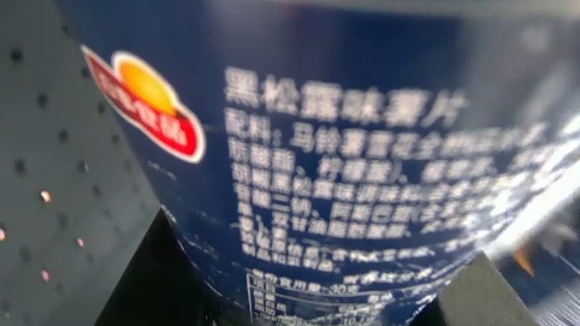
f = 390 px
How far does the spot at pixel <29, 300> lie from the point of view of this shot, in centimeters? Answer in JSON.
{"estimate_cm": 22.1}
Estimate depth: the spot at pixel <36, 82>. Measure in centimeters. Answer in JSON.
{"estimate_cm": 17.0}
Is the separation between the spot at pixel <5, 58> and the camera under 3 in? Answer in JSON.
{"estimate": false}
